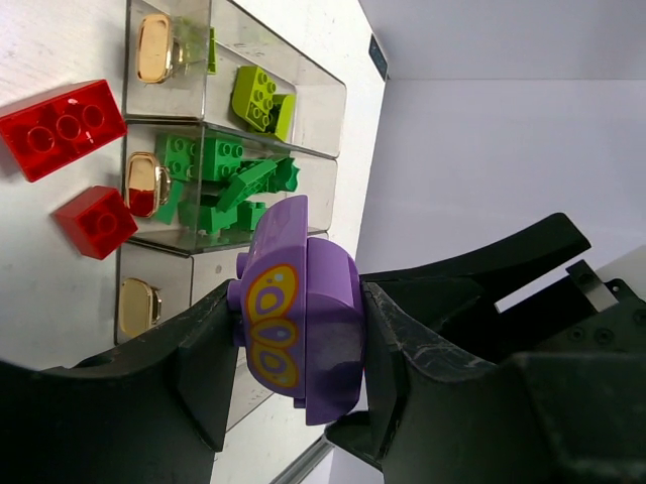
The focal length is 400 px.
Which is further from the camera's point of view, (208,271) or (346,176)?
(346,176)

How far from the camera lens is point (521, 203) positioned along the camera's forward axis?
68.9cm

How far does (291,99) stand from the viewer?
0.38 m

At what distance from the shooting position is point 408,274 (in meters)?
0.18

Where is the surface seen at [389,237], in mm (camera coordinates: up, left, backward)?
(16, -144, -774)

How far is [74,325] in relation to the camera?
9.83 inches

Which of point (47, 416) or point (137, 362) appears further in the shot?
point (137, 362)

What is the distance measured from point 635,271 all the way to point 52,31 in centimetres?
31.0

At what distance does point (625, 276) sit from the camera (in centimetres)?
17.2

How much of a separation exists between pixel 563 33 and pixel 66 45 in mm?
622

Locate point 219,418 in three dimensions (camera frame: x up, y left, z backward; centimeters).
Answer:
(-4.9, 2.7, -11.2)

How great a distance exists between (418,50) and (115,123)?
0.59 metres

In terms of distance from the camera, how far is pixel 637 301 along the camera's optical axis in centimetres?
15.3

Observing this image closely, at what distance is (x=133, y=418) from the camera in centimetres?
6.0

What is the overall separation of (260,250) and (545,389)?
0.10m

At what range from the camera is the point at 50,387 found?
44 millimetres

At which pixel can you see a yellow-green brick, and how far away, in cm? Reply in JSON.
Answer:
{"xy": [260, 99], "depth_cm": 34.9}

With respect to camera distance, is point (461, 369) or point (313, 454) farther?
point (313, 454)
